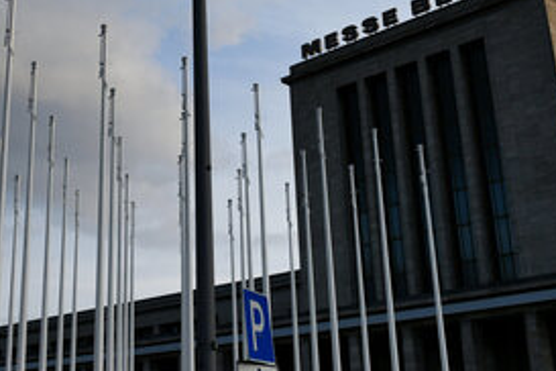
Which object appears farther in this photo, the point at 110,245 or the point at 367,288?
the point at 367,288

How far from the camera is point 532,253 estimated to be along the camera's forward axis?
5559cm

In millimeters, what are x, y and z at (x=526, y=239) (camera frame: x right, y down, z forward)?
(14639, 3051, 55947)

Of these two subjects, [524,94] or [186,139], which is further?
[524,94]

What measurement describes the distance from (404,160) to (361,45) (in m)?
9.54

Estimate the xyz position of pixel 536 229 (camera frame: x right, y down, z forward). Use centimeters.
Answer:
(1517, 243, 5567)

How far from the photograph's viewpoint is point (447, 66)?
2449 inches

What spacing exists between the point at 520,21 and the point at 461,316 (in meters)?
22.0

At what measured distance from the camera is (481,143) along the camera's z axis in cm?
5911

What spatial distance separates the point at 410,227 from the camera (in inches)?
2344

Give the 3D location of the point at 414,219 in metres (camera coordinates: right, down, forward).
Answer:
(8.74, 2.06, 59.95)

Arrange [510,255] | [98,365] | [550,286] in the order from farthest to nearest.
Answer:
[510,255]
[550,286]
[98,365]

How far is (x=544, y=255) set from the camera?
5517cm

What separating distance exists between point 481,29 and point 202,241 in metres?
51.8

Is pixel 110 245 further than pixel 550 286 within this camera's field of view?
No

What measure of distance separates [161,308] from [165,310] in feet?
1.58

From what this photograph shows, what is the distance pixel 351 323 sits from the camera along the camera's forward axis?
49.5 metres

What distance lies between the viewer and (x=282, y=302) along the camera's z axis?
211 ft

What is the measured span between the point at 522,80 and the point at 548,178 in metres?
6.45

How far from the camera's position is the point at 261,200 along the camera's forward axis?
28617mm

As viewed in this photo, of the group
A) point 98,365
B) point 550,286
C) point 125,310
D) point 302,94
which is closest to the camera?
point 98,365

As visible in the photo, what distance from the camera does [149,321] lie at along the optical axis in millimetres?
66491

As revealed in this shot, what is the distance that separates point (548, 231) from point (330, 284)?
29243mm
